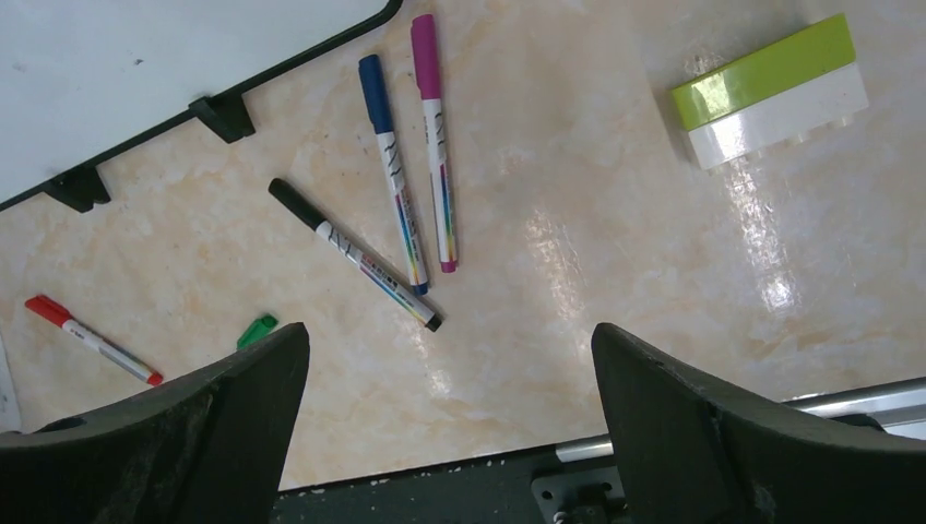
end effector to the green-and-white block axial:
0.101 metres
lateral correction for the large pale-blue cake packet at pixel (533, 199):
Large pale-blue cake packet not visible
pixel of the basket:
Basket not found
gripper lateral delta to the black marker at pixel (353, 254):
Left: 0.066 metres
